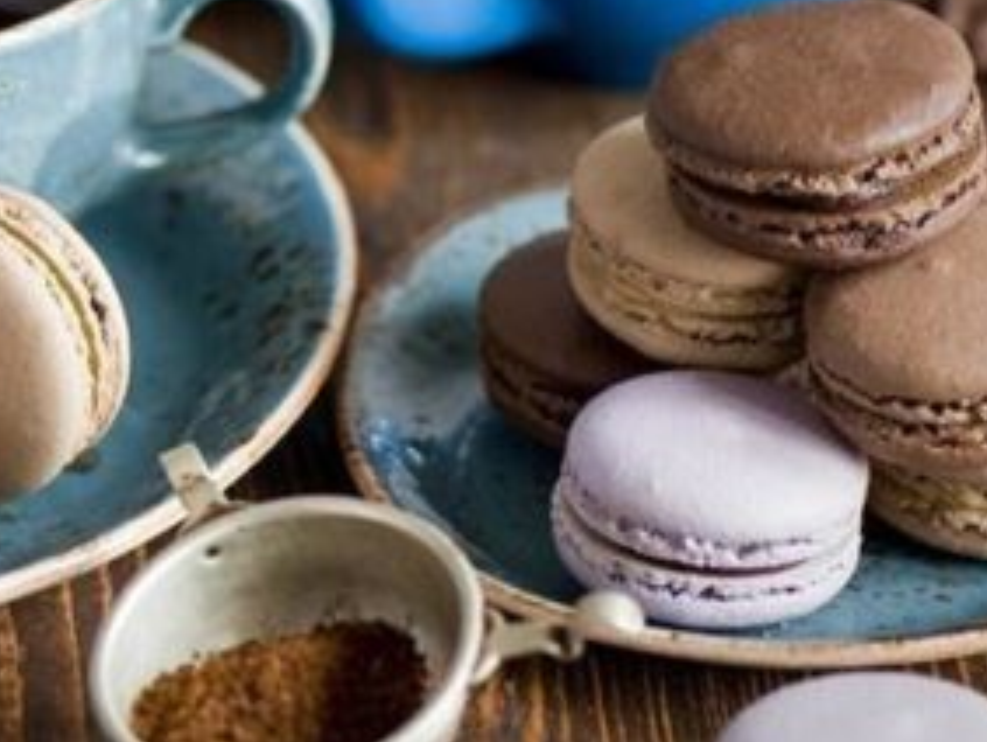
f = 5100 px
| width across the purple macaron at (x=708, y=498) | 0.043 m |
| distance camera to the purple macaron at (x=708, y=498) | 0.724 m |
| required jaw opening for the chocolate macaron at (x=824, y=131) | 0.049 m |
